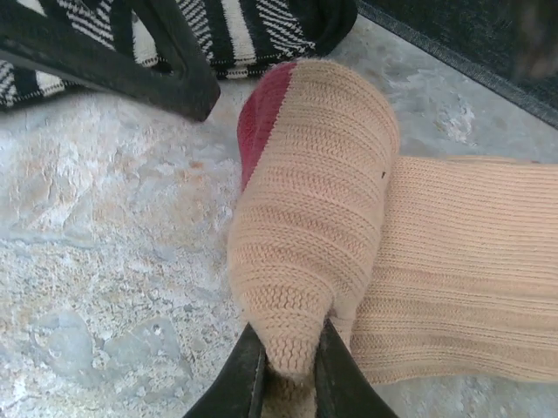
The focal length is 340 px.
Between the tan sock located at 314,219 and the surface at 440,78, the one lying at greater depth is the surface at 440,78.
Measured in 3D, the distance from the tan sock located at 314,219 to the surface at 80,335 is 0.085 m.
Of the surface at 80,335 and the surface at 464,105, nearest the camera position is the surface at 80,335.
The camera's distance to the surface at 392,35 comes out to 0.202 m.
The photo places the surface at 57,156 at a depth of 0.139 m.
